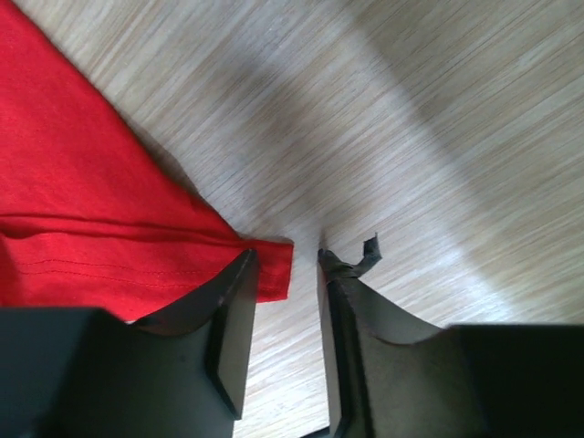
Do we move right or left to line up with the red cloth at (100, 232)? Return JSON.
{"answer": "left"}
